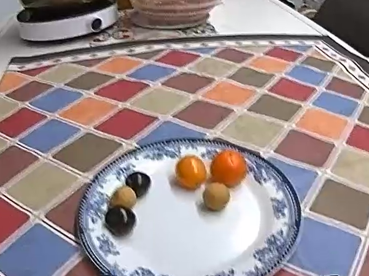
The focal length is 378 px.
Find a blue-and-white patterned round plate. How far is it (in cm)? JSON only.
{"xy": [287, 215], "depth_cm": 36.2}
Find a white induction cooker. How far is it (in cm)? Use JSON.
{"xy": [65, 24], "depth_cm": 70.3}
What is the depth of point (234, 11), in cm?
95.9
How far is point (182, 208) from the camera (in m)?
0.377
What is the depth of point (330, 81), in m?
0.639
